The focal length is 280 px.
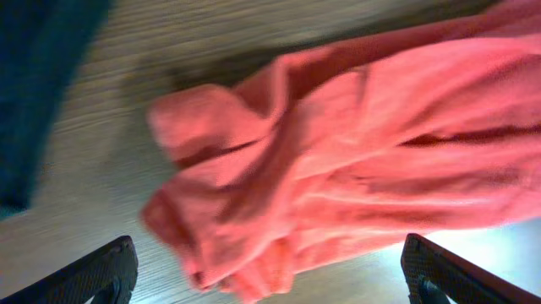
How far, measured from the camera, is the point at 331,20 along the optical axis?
190 millimetres

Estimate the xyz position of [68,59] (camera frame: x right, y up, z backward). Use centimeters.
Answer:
(-11.8, 5.4, -15.8)

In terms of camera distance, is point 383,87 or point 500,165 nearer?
point 383,87

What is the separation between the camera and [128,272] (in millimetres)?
90

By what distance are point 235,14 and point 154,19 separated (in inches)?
1.99

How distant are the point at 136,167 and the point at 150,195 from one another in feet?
0.075

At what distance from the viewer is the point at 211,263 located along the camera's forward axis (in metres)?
0.162

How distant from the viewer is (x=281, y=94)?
0.174 m

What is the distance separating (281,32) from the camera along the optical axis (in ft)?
0.611

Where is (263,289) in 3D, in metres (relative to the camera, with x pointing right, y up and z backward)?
(-0.006, -0.104, -0.208)

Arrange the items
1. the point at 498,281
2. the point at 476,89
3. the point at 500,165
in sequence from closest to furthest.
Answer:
the point at 498,281 < the point at 476,89 < the point at 500,165

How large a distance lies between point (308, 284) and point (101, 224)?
180 mm

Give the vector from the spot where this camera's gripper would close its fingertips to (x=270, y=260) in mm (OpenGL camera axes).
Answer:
(0, -49, -114)

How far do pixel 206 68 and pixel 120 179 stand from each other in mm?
98

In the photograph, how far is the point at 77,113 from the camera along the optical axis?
0.576ft

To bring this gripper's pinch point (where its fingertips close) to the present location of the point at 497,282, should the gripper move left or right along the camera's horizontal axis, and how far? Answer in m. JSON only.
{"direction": "right", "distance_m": 0.052}

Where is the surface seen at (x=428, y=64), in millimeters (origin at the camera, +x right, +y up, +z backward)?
(114, 64, -197)

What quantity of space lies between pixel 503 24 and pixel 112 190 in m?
0.311

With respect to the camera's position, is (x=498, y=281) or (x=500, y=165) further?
(x=500, y=165)

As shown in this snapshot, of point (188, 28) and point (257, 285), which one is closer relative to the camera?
point (188, 28)

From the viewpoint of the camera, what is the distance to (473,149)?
9.27 inches

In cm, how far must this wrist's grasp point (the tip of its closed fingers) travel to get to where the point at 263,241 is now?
7.3

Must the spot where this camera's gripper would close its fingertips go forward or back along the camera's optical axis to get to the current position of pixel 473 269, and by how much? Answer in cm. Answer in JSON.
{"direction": "back", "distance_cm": 2.8}

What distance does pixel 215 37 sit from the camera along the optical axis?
179 mm

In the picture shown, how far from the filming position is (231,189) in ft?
0.545

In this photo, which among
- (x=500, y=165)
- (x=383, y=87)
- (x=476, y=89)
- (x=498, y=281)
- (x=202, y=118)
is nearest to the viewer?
(x=498, y=281)
